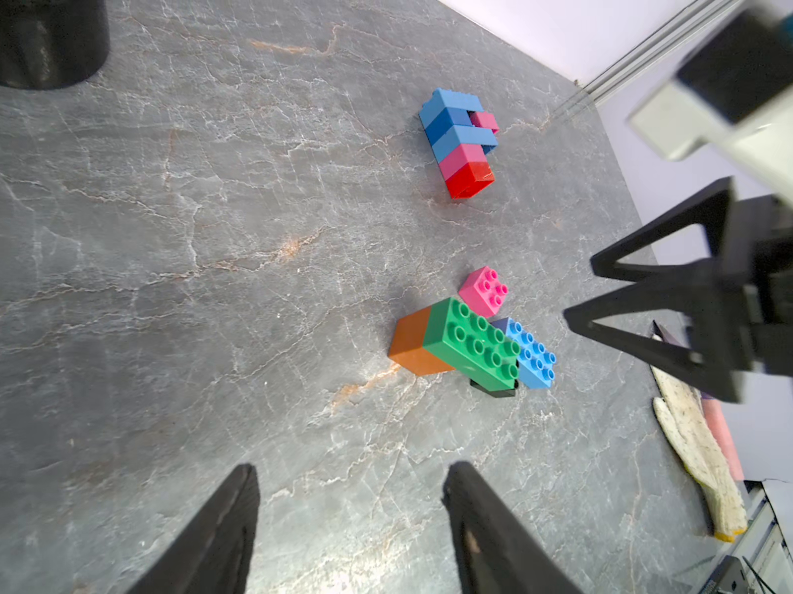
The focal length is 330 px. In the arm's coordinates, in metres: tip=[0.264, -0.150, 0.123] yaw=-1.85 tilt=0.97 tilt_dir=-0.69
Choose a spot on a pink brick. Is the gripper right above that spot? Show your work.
Pink brick: at (483, 291)
Where the gripper would land: (247, 463)
Error right in the image ≈ 0.185 m
Error up in the image ≈ 0.123 m
Image right, in the arm's axes = (cos(yaw), sin(yaw)) = (cos(-1.85), sin(-1.85)) = (-0.276, -0.961)
Image up, in the arm's axes = (-sin(yaw), cos(yaw)) = (0.961, -0.276)
Move = error right × image right + error up × image up = 0.185 × (-0.276, -0.961) + 0.123 × (0.961, -0.276) = (0.067, -0.212) m
New position = tip + move = (0.264, -0.150) + (0.067, -0.212) = (0.331, -0.362) m
Distance to move = √(0.067² + (-0.212)²) = 0.222 m
Lined up (within 0.02 m)? 0.222 ≥ 0.02, so no
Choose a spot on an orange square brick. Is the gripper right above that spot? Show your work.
Orange square brick: at (407, 351)
Where the gripper would land: (247, 463)
Error right in the image ≈ 0.097 m
Error up in the image ≈ 0.064 m
Image right, in the arm's axes = (cos(yaw), sin(yaw)) = (cos(-1.85), sin(-1.85)) = (-0.276, -0.961)
Image up, in the arm's axes = (-sin(yaw), cos(yaw)) = (0.961, -0.276)
Move = error right × image right + error up × image up = 0.097 × (-0.276, -0.961) + 0.064 × (0.961, -0.276) = (0.035, -0.111) m
New position = tip + move = (0.264, -0.150) + (0.035, -0.111) = (0.299, -0.261) m
Distance to move = √(0.035² + (-0.111)²) = 0.116 m
Lined up (within 0.02 m)? 0.116 ≥ 0.02, so no
